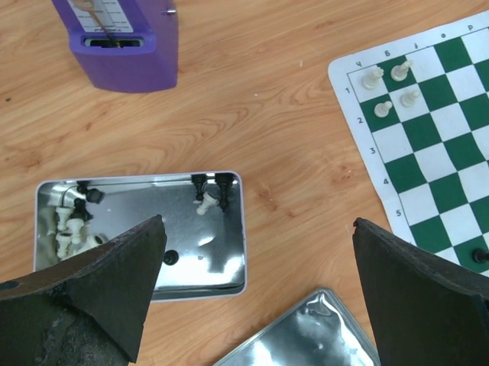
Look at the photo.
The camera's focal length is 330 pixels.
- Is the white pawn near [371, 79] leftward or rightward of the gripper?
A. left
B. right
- B. right
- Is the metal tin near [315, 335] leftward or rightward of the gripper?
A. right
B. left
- A. right
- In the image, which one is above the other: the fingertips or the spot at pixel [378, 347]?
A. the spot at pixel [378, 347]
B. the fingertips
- B. the fingertips
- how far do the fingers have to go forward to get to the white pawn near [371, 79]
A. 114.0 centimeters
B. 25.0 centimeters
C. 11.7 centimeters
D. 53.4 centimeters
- B. 25.0 centimeters
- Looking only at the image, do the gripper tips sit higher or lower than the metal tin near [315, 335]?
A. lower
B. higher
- B. higher
